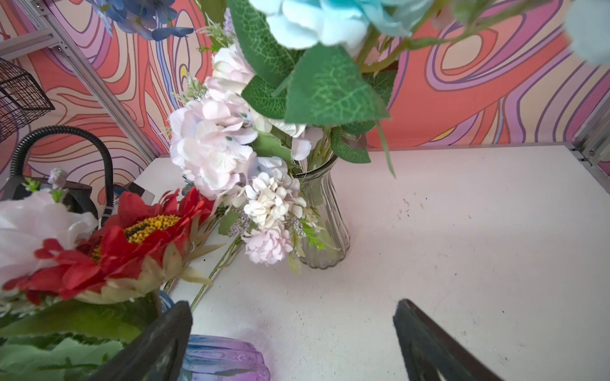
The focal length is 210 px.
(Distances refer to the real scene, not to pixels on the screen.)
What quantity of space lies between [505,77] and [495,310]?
0.40 meters

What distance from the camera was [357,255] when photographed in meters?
0.38

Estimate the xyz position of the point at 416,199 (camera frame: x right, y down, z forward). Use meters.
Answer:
(0.246, 0.019, 0.422)

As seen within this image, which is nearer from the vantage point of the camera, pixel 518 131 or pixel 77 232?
pixel 77 232

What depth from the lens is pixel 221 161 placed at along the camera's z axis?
0.467 feet

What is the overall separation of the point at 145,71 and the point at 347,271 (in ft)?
2.33

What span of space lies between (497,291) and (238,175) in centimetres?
38.3

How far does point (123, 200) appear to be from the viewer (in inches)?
5.64

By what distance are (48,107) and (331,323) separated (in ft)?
2.31

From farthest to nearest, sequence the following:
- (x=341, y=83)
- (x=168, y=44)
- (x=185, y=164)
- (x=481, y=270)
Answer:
(x=168, y=44), (x=481, y=270), (x=185, y=164), (x=341, y=83)

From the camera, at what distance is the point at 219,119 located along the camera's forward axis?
152 mm

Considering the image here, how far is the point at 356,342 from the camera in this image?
0.967ft

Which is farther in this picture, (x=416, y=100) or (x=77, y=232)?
(x=416, y=100)

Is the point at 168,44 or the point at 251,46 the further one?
the point at 168,44

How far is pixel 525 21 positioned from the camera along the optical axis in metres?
0.35

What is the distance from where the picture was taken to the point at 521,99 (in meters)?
0.42

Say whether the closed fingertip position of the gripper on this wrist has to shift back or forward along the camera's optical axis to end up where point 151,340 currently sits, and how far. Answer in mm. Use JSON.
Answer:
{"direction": "back", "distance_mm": 27}

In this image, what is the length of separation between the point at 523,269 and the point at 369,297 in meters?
0.22

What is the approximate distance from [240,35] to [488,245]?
43.7 cm

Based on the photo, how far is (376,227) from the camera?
15.79 inches

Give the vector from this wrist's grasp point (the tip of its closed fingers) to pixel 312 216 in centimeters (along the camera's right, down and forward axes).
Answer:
(1.6, -3.1, 7.2)

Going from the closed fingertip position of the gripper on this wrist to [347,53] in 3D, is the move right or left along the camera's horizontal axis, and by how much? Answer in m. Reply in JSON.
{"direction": "right", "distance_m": 0.021}

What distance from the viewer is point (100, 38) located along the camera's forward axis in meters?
0.56

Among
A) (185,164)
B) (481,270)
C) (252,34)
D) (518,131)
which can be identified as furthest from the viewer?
(518,131)

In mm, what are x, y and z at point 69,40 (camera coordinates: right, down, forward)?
(-598, -377, 571)

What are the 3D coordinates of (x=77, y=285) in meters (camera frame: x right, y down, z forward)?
(-0.099, 0.041, 0.098)

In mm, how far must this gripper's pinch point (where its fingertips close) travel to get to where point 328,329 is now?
265
